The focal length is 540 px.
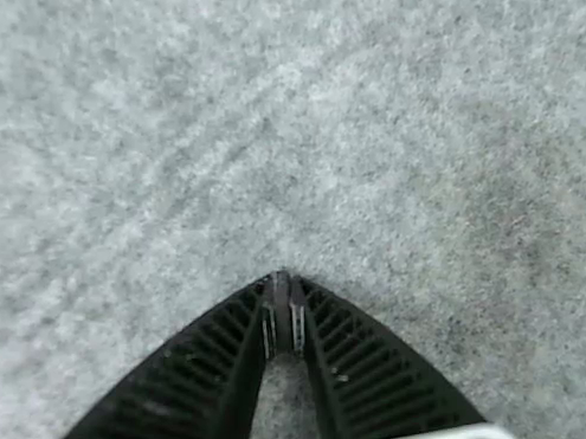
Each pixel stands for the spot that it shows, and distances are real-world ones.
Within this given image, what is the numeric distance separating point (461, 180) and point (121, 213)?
0.286ft

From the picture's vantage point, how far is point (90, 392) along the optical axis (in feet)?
0.461

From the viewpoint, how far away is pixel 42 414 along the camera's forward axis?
14.0 centimetres

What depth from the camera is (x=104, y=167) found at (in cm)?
13.4

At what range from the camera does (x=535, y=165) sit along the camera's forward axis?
139 mm

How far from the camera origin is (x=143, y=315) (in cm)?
13.9

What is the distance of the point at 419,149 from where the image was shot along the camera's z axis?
5.39 inches

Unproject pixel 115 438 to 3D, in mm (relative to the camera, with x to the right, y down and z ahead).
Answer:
(-26, 32, 80)

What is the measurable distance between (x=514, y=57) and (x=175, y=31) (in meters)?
0.087

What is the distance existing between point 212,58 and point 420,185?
6.2cm

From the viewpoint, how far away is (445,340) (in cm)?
14.3

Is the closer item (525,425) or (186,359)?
(186,359)

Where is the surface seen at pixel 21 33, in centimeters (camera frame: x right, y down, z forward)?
(-6.5, -4.5, 13.0)

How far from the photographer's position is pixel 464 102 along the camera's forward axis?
0.447 ft

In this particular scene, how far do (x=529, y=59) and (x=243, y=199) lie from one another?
8.3 cm

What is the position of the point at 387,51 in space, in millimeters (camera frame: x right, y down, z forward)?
(24, -43, 134)

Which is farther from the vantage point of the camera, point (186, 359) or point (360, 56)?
point (360, 56)

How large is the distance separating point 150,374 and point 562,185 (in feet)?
0.369

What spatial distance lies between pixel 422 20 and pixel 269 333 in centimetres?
8.6

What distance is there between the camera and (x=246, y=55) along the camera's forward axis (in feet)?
0.438
